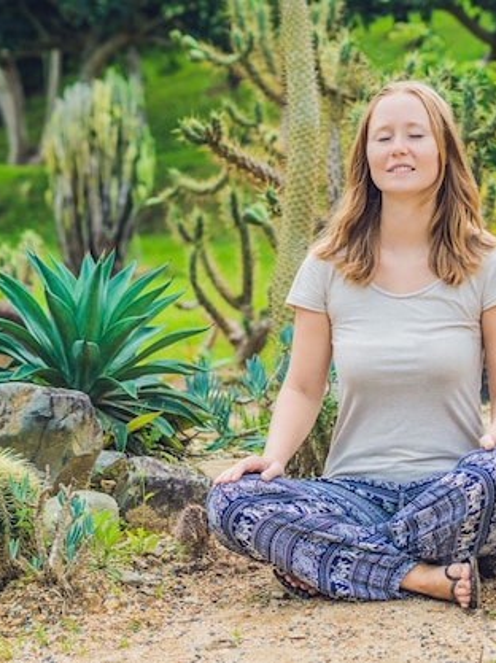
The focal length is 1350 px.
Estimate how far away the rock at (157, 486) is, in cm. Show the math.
Endpoints: (118, 484), (210, 488)
Real span ~ 34.6 cm
Span in pixels = sqrt((210 - 118)**2 + (488 - 484)**2) = 92 px
Distance from the camera = focal length * real span / span in pixels = 1350 * 34.6 / 92 = 507.7 cm
